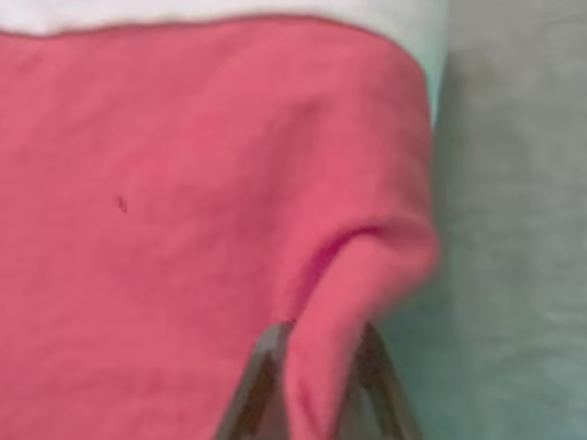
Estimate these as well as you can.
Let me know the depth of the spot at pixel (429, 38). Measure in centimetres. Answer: about 12.6 centimetres
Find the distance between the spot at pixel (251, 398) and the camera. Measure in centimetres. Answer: about 8.6 centimetres
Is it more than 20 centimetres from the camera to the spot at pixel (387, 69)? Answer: no
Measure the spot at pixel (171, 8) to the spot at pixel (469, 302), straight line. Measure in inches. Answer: about 2.9 inches
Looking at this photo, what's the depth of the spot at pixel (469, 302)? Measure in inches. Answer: about 4.5 inches
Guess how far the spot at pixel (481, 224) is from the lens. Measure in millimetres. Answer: about 123 millimetres
